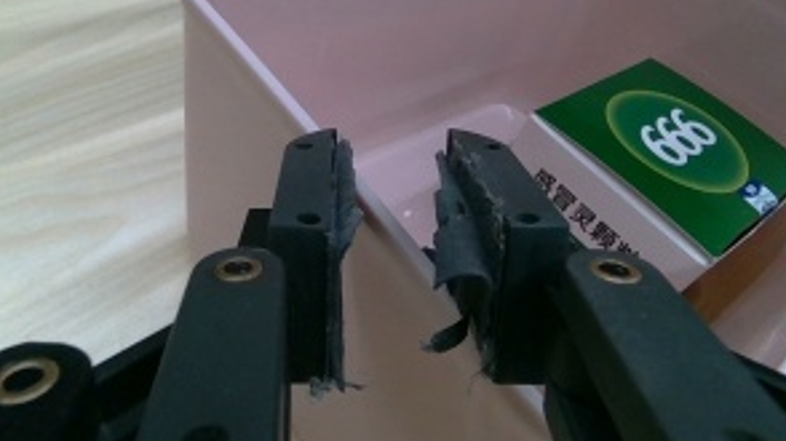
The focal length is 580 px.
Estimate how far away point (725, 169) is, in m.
0.208
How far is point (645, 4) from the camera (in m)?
0.261
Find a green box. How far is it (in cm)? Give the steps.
Position in the image: (709, 169)
Edge pixels: (602, 80), (764, 216)
Span in the image = √((764 − 602)² + (216 − 80)²) = 212 px
Actual span ≈ 7.4 cm
Depth = focal length × actual span ÷ span in the image = 580 × 7.4 ÷ 212 = 20.2 cm
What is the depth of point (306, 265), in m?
0.075
